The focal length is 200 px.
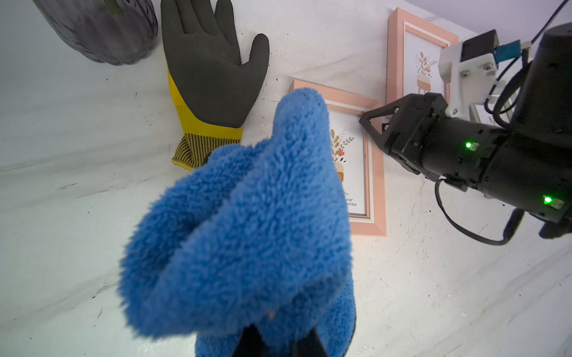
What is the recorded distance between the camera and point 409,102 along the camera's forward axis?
245 millimetres

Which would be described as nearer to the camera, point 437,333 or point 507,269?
point 437,333

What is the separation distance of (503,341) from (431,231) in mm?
196

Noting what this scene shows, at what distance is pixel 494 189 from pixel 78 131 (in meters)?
0.42

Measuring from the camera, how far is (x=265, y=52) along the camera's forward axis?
270 mm

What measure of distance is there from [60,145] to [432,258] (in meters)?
0.50

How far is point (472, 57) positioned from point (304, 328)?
30.2 centimetres

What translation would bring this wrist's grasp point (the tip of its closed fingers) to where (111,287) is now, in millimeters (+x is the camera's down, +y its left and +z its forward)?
(57, 176, 109)

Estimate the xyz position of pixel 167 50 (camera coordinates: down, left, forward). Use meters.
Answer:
(-0.147, 0.144, 0.249)

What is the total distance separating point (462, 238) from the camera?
330 mm

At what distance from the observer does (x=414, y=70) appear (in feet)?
1.20

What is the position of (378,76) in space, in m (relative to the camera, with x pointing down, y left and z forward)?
(-0.160, -0.163, 0.343)

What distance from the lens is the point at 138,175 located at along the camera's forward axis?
22.8cm

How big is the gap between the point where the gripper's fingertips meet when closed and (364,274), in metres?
0.23

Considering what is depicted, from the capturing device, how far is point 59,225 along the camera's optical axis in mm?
203

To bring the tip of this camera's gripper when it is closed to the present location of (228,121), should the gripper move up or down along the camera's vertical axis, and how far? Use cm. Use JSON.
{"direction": "up", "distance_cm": 11.4}

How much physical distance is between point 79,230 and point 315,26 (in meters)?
0.40

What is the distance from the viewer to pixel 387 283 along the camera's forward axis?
0.28 meters

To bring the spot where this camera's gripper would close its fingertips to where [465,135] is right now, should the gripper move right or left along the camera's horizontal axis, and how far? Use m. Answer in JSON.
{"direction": "right", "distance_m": 0.183}

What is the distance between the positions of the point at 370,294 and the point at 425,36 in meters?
0.45

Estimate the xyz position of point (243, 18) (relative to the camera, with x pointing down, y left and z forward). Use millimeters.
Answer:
(-220, 59, 298)

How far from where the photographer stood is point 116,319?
0.20 meters

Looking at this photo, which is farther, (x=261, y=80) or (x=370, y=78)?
(x=370, y=78)

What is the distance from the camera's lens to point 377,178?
0.30 metres

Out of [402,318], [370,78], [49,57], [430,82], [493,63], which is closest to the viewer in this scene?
[493,63]

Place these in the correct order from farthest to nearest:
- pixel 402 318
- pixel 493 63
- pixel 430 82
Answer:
1. pixel 430 82
2. pixel 402 318
3. pixel 493 63

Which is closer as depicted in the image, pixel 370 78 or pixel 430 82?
pixel 370 78
